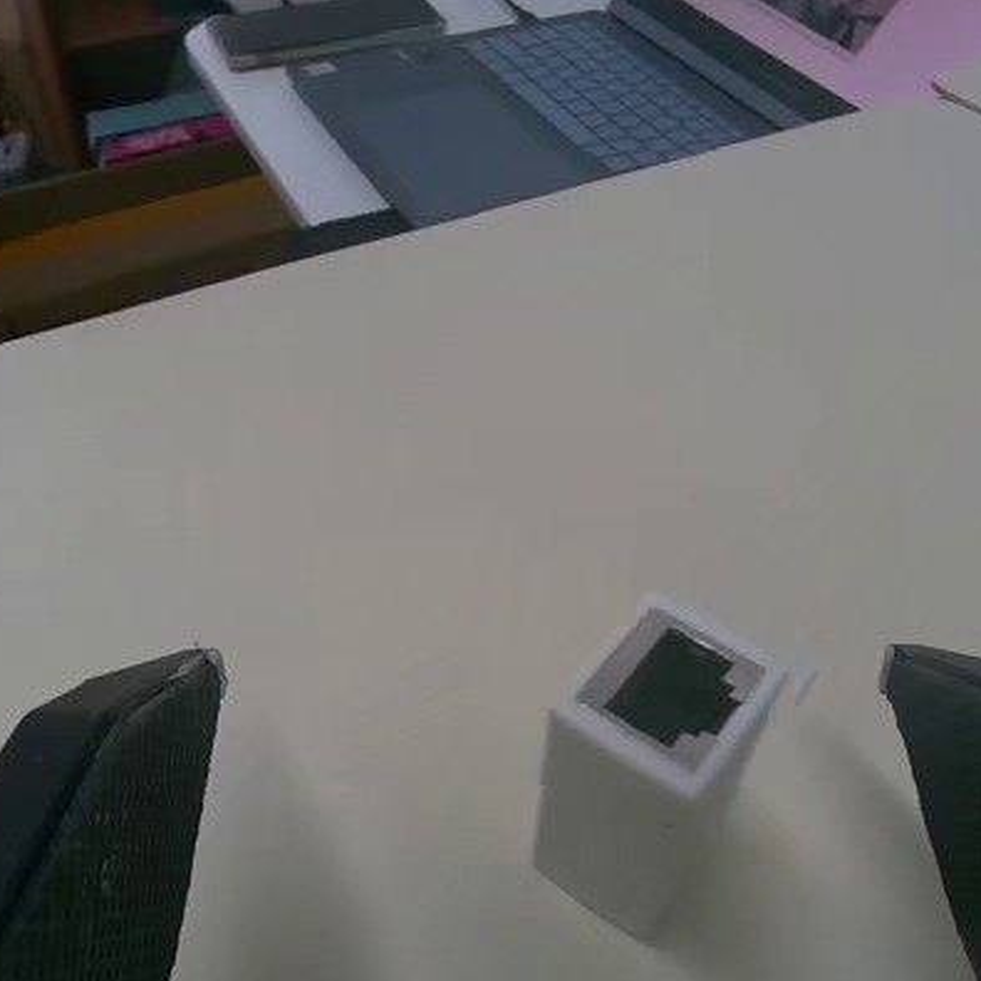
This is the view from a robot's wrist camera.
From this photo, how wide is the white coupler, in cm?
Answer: Somewhere near 1.7 centimetres.
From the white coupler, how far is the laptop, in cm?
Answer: Straight line: 52.0 centimetres.
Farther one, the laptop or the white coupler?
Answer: The laptop, it's more distant.
